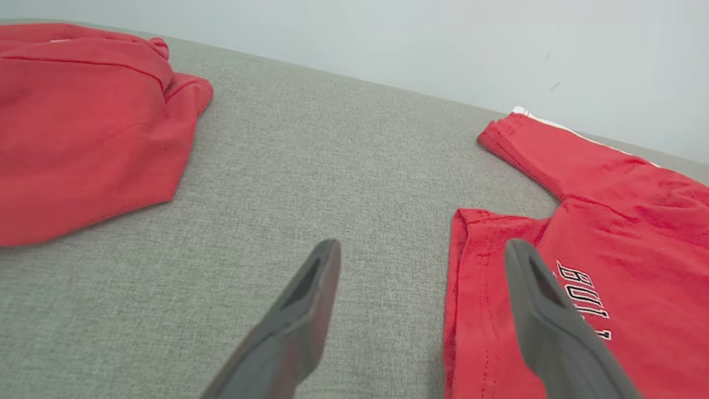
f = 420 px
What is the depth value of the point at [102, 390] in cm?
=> 15.8 centimetres
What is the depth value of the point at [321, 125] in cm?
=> 31.3 centimetres
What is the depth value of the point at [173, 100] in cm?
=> 27.2 centimetres
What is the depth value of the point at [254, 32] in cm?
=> 56.3 centimetres
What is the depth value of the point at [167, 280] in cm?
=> 19.3 centimetres
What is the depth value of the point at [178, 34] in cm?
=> 56.9 centimetres
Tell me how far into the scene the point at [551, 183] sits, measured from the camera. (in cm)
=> 29.3 centimetres
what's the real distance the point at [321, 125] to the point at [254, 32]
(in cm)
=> 31.5 centimetres
